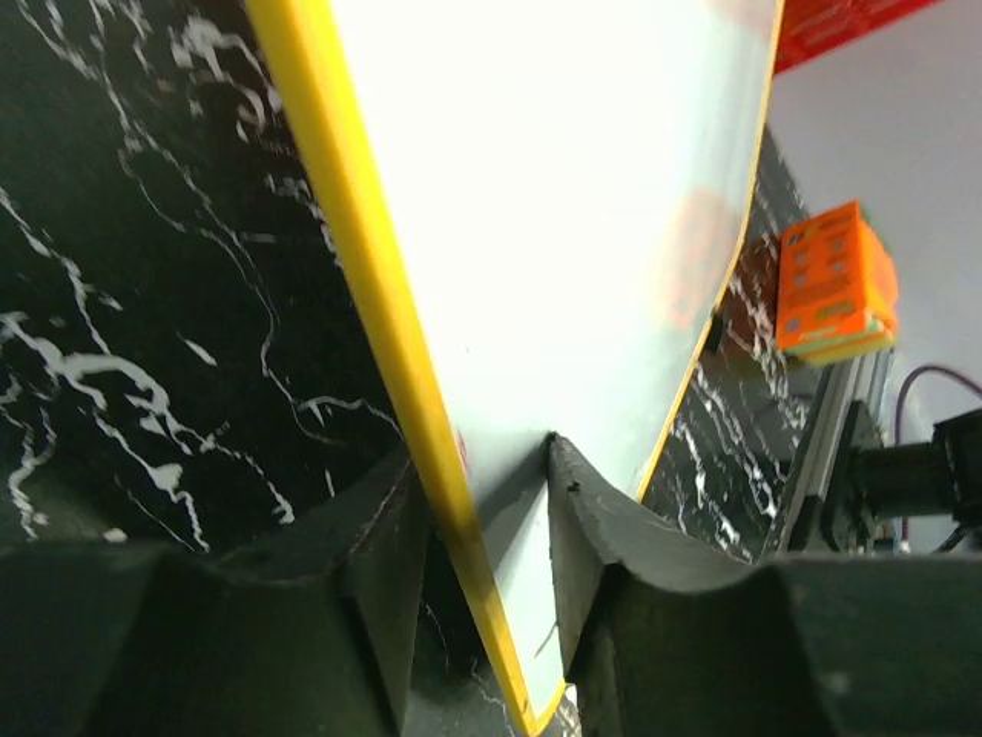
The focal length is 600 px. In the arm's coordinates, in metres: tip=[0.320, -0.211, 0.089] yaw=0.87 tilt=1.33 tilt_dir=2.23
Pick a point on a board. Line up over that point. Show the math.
Board: at (530, 168)
Going straight down, the gripper lands at: (485, 451)
Gap right in the image ≈ -0.030 m, ignoring height (the point only appears right of the landing spot because of the viewpoint)
Gap up in the image ≈ 0.039 m
Image right, in the arm's axes = (cos(yaw), sin(yaw)) = (cos(0.87), sin(0.87)) = (0.645, 0.764)
Image up, in the arm's axes = (-sin(yaw), cos(yaw)) = (-0.764, 0.645)
Move = gap right × image right + gap up × image up = -0.030 × (0.645, 0.764) + 0.039 × (-0.764, 0.645) = (-0.049, 0.002) m
Goal = tip + move = (0.320, -0.211) + (-0.049, 0.002) = (0.271, -0.209) m
Distance to move = √((-0.049)² + 0.002²) = 0.049 m
Lined up before the move (within 0.02 m)? 0.049 ≥ 0.02, so no
